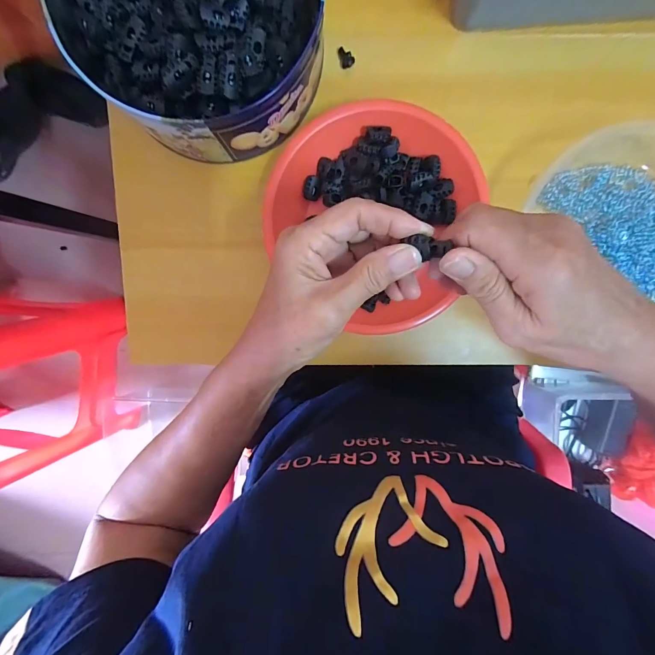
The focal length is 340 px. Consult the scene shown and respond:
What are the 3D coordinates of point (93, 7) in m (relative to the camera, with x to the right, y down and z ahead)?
(-0.179, -0.245, 0.257)

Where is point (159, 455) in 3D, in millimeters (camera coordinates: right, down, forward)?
(-132, 101, 264)

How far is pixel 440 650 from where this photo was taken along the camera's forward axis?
0.451ft

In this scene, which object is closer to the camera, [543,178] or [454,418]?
[543,178]

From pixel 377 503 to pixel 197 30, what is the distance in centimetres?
34.7

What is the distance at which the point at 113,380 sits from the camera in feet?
2.604

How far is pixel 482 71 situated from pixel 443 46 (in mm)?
41

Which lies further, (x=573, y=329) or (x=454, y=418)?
(x=454, y=418)

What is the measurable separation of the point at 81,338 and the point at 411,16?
756 mm

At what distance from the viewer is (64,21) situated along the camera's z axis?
25.2cm

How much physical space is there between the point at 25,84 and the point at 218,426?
3.472ft

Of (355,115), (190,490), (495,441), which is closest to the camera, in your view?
(190,490)

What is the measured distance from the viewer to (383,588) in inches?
6.00

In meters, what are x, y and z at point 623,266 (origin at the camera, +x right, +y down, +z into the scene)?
(0.270, -0.056, 0.307)

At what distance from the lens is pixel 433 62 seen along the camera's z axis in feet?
0.987

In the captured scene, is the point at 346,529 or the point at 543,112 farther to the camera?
the point at 543,112

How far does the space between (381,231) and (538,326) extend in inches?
3.91

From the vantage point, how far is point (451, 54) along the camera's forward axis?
0.297m

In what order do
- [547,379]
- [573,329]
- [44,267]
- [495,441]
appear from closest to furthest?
[573,329] → [495,441] → [547,379] → [44,267]

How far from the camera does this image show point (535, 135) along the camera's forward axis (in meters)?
0.317

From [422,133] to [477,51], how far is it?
3.38 inches

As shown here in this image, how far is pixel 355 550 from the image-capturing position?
6.62 inches

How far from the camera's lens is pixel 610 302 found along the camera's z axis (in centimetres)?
17.4
